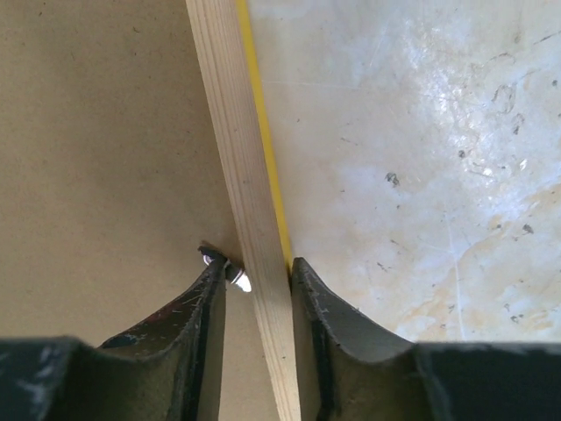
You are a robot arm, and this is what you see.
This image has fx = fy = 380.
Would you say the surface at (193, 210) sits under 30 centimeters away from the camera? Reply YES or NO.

YES

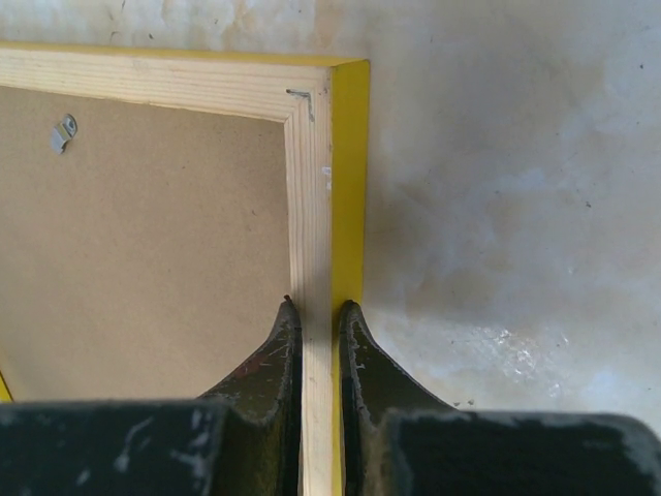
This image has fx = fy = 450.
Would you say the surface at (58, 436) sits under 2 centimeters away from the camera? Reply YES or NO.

NO

